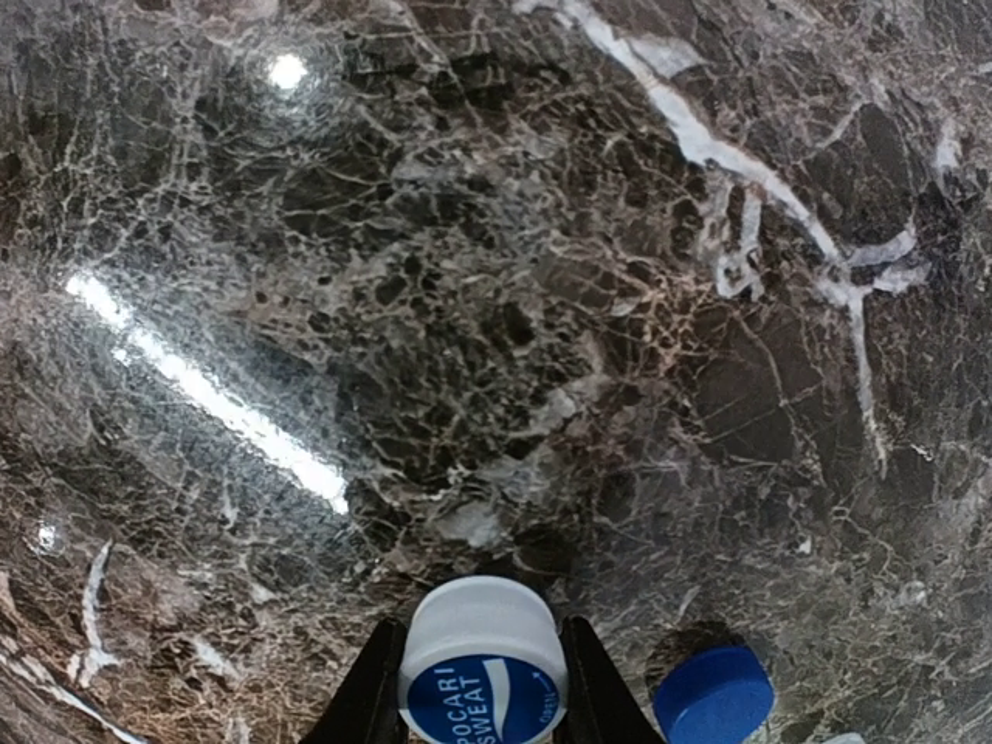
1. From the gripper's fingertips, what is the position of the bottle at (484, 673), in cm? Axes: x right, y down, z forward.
(0.0, -0.5, -2.0)
